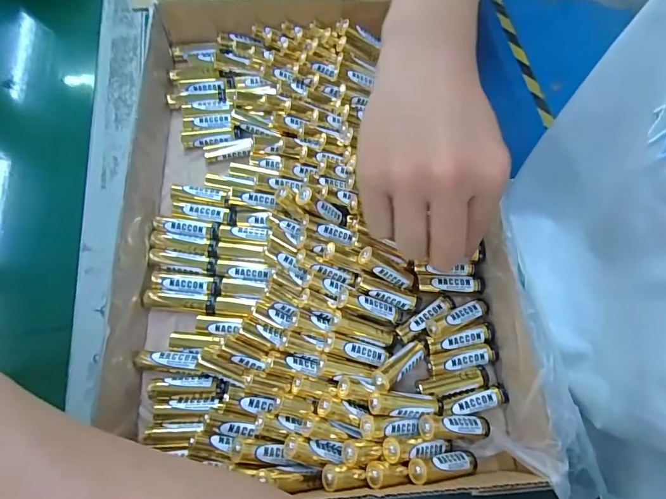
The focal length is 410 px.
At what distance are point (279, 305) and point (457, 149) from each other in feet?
0.492

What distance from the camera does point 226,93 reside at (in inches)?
14.14

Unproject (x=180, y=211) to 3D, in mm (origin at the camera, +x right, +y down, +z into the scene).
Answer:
(-118, -30, 315)

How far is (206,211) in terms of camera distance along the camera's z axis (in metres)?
0.313

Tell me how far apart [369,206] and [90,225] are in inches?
8.91

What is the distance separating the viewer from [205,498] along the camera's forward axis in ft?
0.576

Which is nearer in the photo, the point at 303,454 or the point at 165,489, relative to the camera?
the point at 165,489

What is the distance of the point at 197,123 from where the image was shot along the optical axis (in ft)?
1.137

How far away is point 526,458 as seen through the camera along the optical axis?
0.783ft

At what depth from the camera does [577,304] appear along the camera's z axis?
1.059 feet

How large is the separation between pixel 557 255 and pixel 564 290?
0.099ft

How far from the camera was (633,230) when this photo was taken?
273 mm

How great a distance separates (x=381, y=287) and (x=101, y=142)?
0.272m

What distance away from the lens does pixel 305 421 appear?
0.812 ft

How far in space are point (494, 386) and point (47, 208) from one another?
1.601ft

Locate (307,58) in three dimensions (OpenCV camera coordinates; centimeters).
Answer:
(-2.3, -16.8, 35.8)

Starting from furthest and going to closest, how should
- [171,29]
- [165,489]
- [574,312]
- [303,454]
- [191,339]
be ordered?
[171,29] > [574,312] > [191,339] > [303,454] > [165,489]

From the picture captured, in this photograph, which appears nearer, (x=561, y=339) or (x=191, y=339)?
(x=191, y=339)

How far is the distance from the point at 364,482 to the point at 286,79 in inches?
12.30

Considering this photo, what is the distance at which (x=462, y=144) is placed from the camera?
8.45 inches

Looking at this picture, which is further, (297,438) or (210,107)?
(210,107)

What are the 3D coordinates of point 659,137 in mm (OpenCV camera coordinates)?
(192, -66, 239)

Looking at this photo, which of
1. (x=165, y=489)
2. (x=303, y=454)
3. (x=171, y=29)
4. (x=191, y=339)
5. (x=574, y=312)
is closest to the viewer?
(x=165, y=489)
